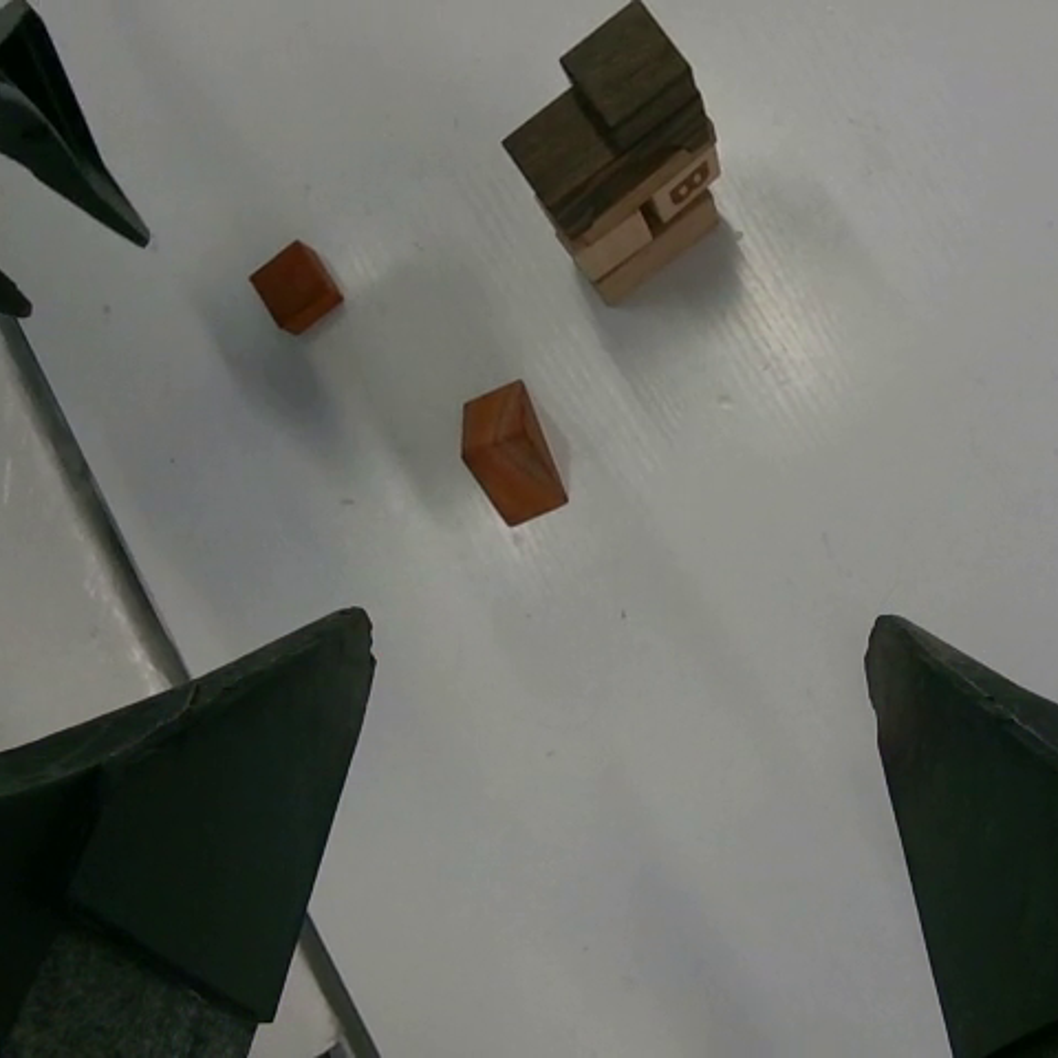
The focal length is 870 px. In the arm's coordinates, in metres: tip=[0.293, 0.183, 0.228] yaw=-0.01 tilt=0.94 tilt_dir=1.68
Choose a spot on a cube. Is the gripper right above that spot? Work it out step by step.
Cube: at (296, 287)
Going straight down, the gripper lands at: (729, 598)
Offset right in the picture ≈ -0.192 m
Offset up in the picture ≈ 0.139 m
Picture right, in the arm's axes = (cos(yaw), sin(yaw)) = (cos(-0.01), sin(-0.01)) = (1.000, -0.010)
Picture up, in the arm's axes = (-sin(yaw), cos(yaw)) = (0.010, 1.000)
Move = offset right * picture right + offset up * picture up = -0.192 * (1.000, -0.010) + 0.139 * (0.010, 1.000) = (-0.191, 0.141) m
New position = tip + move = (0.293, 0.183) + (-0.191, 0.141) = (0.102, 0.324) m
Distance to move = sqrt((-0.191)^2 + 0.141^2) = 0.237 m
Lined up (within 0.02 m)? 0.237 >= 0.02, so no
